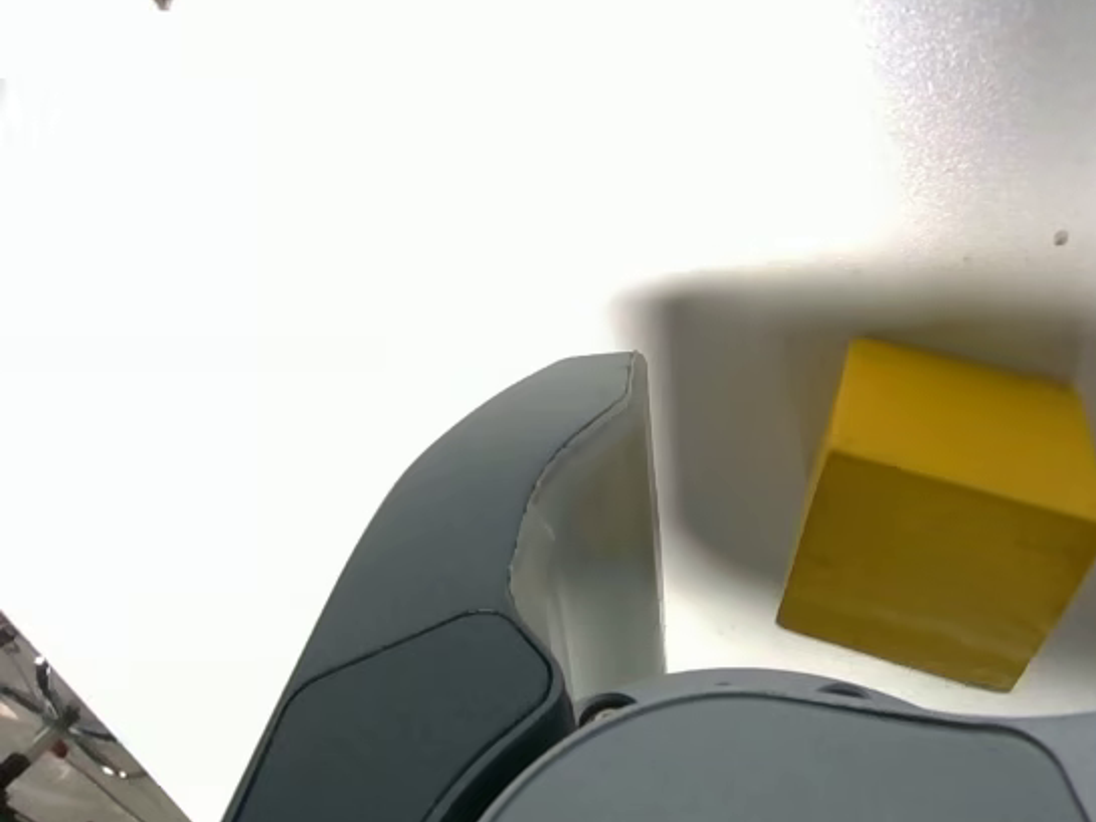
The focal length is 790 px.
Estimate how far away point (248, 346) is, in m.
0.20
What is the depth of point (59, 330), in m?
0.22
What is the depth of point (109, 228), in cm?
18.8
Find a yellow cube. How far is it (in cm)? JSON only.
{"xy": [958, 521], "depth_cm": 11.1}
